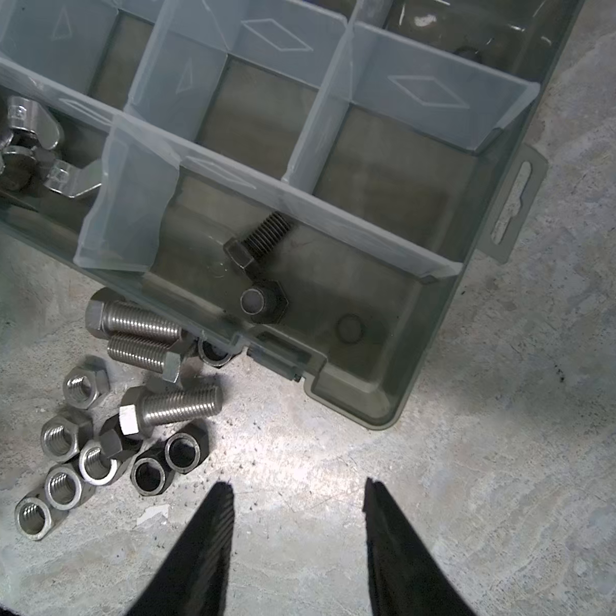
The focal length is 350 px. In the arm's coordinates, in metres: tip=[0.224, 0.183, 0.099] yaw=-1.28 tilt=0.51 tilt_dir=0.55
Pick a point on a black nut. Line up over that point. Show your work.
Black nut: at (119, 447)
Going straight down, the gripper lands at: (314, 407)
Gap right in the picture ≈ -0.101 m
Gap up in the picture ≈ -0.019 m
Picture right, in the arm's axes = (cos(yaw), sin(yaw)) = (cos(-1.28), sin(-1.28)) = (0.287, -0.958)
Picture up, in the arm's axes = (-sin(yaw), cos(yaw)) = (0.958, 0.287)
Move = gap right · picture right + gap up · picture up = -0.101 · (0.287, -0.958) + (-0.019) · (0.958, 0.287) = (-0.047, 0.091) m
New position = tip + move = (0.224, 0.183) + (-0.047, 0.091) = (0.177, 0.274) m
Distance to move = √((-0.047)² + 0.091²) = 0.102 m
Lined up before the move (within 0.02 m)? 0.102 ≥ 0.02, so no
